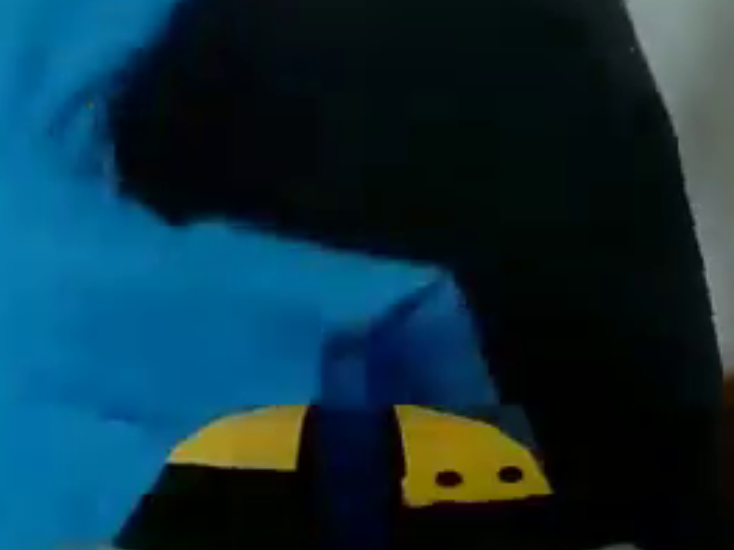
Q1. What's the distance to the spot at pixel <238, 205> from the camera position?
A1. 18.3 centimeters

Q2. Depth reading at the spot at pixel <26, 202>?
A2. 16.2 centimeters

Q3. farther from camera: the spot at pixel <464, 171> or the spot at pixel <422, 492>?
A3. the spot at pixel <464, 171>

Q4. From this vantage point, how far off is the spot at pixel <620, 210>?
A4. 19.8 centimeters

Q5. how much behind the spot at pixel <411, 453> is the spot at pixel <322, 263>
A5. 5.4 centimeters

